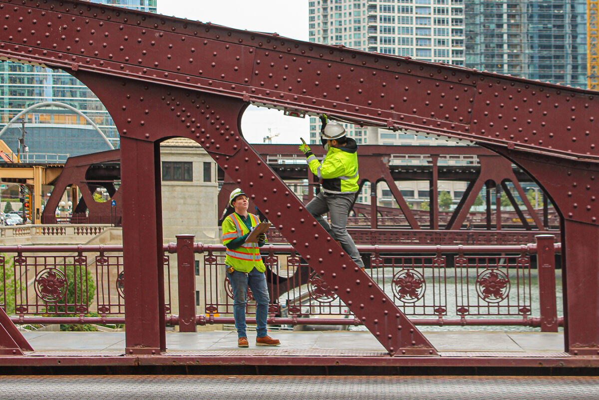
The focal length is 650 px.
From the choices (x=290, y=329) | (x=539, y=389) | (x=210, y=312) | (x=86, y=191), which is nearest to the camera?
(x=539, y=389)

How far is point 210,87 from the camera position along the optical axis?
22.0 ft

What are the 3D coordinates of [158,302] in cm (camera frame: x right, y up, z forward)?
(-151, -109, 700)

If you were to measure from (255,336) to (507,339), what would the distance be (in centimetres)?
319

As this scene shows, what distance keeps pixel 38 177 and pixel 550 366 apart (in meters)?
49.7

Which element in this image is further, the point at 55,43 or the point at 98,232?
the point at 98,232

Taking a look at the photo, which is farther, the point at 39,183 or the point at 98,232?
the point at 39,183

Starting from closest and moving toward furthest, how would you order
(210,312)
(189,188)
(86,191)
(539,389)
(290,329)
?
(539,389) < (210,312) < (290,329) < (189,188) < (86,191)

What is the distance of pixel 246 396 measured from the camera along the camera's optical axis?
604 centimetres

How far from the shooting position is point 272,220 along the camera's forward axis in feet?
22.2

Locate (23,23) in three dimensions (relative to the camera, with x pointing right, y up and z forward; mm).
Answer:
(-2854, 1823, 6746)

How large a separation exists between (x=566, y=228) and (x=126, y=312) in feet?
15.4

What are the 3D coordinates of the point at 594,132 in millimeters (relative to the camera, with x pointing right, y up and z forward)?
(3036, 697, 6727)

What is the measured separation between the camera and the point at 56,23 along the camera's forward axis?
22.1 feet

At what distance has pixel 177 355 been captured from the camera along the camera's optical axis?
6.88 meters

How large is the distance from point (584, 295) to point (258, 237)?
351 cm

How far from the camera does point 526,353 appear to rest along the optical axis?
7008mm

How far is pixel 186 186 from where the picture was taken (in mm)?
38781

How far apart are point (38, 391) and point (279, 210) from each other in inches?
115

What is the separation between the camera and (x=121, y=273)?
9.62 metres

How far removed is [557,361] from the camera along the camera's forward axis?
21.7ft

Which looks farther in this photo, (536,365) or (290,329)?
(290,329)

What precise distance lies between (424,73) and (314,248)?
2127 millimetres
